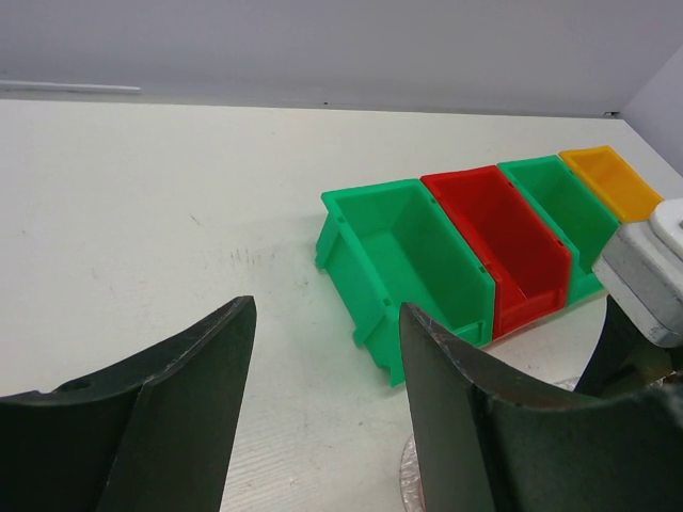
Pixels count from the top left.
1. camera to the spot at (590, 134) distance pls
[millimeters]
Roughly 801mm.
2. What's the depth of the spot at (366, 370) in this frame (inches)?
Looks like 15.3in.
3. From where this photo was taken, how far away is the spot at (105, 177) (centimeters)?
The depth is 43.2cm.
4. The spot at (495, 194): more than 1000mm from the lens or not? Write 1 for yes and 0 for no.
0
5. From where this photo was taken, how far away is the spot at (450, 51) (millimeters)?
Close to 655mm.
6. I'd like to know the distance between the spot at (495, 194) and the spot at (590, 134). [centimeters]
Roughly 45.1cm in a straight line.
